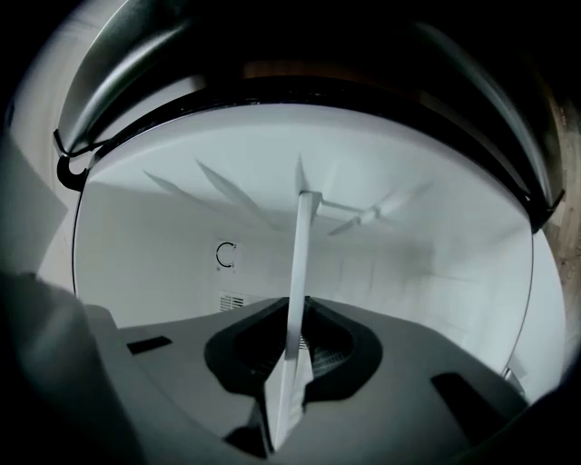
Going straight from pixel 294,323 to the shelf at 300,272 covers 4 centimeters.
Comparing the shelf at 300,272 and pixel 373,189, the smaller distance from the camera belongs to pixel 373,189.
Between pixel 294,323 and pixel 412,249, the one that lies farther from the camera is pixel 412,249.
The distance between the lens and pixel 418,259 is 18 centimeters.
